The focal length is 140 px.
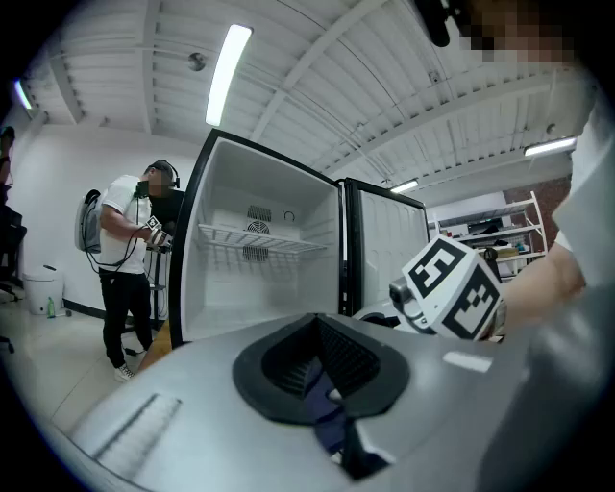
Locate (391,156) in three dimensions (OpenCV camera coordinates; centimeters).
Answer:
(143.4, -153.7, 218.3)

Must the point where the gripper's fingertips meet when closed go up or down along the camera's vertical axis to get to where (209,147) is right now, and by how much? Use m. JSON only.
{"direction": "up", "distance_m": 0.255}

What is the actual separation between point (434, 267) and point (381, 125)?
2466mm

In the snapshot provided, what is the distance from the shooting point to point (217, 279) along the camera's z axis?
0.40 meters

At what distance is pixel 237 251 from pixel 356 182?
1.453 ft

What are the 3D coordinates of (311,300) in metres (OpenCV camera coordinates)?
(0.003, 0.201, 0.483)

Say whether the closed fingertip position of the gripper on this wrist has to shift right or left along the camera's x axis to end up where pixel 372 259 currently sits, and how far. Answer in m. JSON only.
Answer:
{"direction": "right", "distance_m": 0.172}

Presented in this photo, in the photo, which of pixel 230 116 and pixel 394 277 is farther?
pixel 230 116

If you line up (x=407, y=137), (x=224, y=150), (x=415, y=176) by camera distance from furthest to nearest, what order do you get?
(x=415, y=176) > (x=407, y=137) > (x=224, y=150)

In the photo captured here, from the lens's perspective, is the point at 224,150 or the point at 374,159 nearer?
the point at 224,150

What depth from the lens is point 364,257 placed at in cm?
39.4

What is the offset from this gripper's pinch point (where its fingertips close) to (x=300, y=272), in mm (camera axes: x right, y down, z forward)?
(-49, 63, 444)

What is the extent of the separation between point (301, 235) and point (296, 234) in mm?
22

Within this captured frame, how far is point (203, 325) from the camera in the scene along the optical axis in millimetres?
240

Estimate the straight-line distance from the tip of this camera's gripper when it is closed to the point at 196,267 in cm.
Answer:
31.8

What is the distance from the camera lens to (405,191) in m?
2.93

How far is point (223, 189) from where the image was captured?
43.3cm

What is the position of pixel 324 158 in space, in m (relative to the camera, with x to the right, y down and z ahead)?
(0.243, -1.540, 2.441)

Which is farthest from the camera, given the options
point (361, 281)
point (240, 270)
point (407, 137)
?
point (407, 137)

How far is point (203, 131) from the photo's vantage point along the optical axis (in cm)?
164.3

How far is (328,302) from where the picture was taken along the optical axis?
0.42m

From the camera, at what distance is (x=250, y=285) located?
453 millimetres

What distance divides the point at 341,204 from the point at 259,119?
2041mm

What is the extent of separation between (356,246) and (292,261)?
266 mm

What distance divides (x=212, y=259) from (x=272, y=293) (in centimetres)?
22.9

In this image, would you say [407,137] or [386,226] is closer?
[386,226]

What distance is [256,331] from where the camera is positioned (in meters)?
0.08
